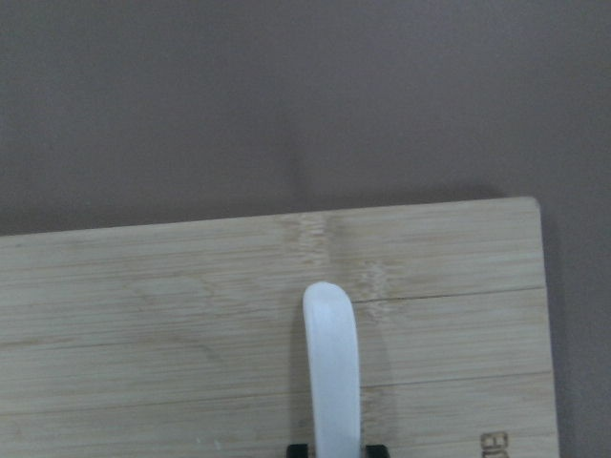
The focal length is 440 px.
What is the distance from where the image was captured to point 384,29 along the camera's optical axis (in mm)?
178

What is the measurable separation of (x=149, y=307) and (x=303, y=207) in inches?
2.69

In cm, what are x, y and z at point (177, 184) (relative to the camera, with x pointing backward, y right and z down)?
(-17.4, -5.1, -1.8)

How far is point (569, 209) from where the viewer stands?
177 millimetres

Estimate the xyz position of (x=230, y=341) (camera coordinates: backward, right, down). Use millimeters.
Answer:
(-160, -27, 40)

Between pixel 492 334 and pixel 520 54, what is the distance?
0.112 metres

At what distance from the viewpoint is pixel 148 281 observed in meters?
0.160

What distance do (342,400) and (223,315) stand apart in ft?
0.167

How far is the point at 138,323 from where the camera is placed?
0.524 feet

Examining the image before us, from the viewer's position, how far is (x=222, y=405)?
16.0cm

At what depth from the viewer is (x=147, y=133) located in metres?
0.175

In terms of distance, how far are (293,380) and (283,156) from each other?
85 millimetres

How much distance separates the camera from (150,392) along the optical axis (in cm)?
15.9

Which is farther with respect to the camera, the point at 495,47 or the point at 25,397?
the point at 495,47

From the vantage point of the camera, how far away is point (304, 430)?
16.0 centimetres

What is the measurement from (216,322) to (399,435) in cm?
7.8

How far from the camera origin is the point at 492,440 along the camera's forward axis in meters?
0.161

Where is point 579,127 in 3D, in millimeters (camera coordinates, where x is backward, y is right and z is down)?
(-178, 110, -42)

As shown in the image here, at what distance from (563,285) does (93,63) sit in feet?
0.677
